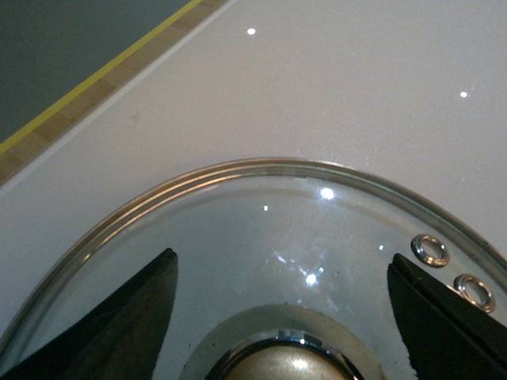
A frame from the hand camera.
What's the spacing between the jaw tips and the brass knob at [277, 366]? Approximately 3.5 cm.
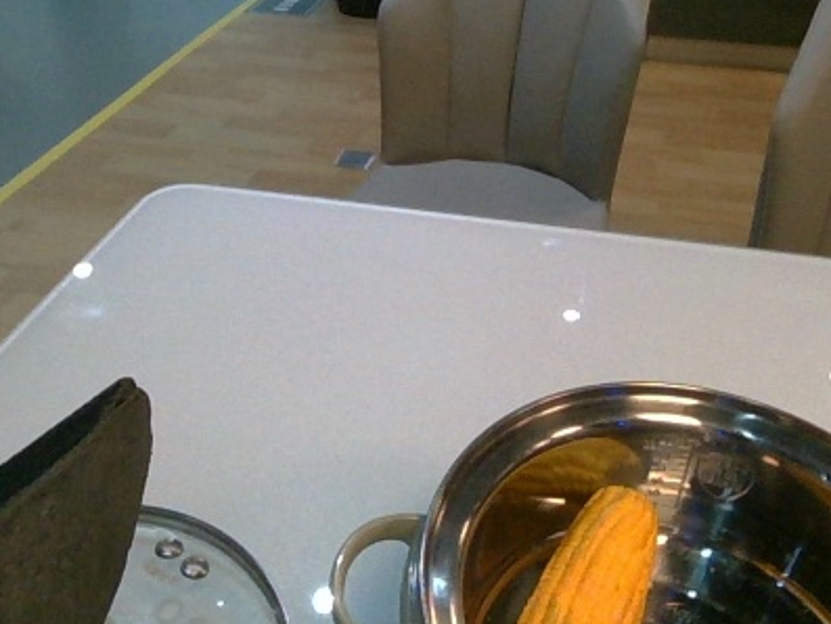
What's the spacing between the jaw tips and the corn? Approximately 27.1 cm.
